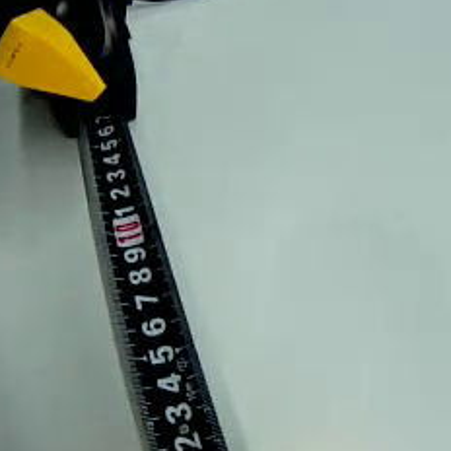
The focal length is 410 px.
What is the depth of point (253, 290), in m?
0.153
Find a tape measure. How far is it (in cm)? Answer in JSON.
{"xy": [170, 395], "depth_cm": 12.3}
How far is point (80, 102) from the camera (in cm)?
17.5
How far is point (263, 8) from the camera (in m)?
0.238
